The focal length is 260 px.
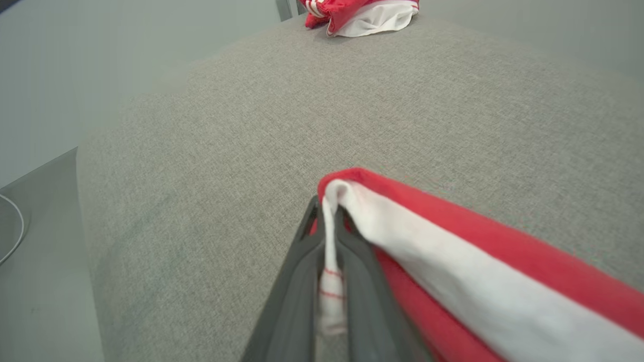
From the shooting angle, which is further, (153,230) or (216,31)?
(216,31)

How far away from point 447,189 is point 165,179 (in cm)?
22.6

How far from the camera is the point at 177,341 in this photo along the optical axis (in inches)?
5.82

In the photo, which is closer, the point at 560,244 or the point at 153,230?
the point at 560,244

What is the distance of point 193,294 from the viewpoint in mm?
160

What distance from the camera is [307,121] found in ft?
0.750

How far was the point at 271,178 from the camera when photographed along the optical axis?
197 millimetres

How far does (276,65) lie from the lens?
1.012 ft

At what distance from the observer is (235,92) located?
285 millimetres

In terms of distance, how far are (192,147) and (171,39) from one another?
2.423ft

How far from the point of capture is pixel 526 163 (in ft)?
0.544

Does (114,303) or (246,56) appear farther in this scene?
(246,56)

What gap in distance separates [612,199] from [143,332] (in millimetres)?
290

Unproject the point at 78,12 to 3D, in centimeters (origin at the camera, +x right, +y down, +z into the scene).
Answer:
(-61.3, -42.4, 61.3)

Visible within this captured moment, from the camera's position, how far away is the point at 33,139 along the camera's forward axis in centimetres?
68.9

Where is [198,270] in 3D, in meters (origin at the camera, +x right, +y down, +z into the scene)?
(-0.080, 0.059, 0.168)

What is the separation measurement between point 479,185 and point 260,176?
0.152m

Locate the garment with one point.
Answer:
(484, 239)
